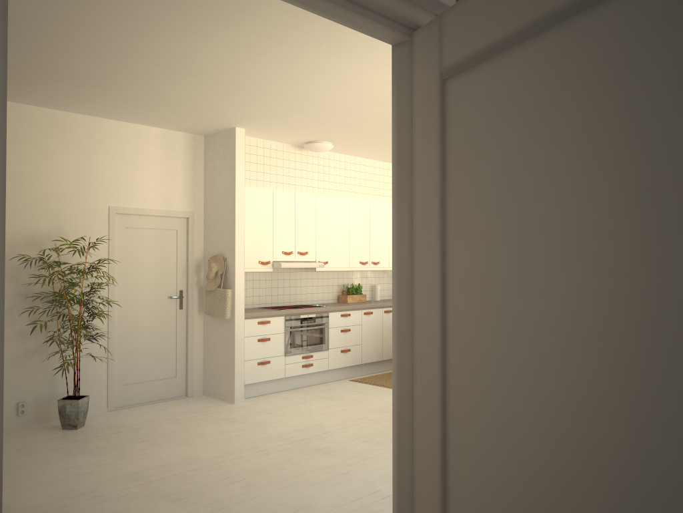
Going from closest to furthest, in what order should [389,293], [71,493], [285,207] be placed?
[71,493] < [285,207] < [389,293]

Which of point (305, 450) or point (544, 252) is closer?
point (544, 252)

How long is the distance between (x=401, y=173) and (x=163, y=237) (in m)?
5.38

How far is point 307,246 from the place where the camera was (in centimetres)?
729

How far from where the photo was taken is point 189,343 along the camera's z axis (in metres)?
6.48

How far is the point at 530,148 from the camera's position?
3.18 ft

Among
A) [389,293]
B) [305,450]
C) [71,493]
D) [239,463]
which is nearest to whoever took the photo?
[71,493]

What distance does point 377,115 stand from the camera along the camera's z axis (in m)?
5.76

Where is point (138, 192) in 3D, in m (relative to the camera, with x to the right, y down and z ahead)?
(-2.09, -0.62, 6.10)

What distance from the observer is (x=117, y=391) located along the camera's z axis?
19.5ft

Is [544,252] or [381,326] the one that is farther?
[381,326]

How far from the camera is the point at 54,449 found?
184 inches

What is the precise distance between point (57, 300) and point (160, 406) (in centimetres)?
158

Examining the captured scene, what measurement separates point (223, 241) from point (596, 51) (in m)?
5.76

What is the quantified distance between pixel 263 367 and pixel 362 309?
171cm

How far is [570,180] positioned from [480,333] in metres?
0.34

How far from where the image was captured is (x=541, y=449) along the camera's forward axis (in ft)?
3.09

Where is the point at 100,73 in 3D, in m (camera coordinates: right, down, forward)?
(-1.83, -1.35, 4.48)

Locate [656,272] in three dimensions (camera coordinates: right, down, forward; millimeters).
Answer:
(402, 26, 755)

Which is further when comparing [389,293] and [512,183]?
[389,293]

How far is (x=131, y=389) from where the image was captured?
6.05m

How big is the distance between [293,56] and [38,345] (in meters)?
3.53

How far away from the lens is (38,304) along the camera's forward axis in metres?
5.40
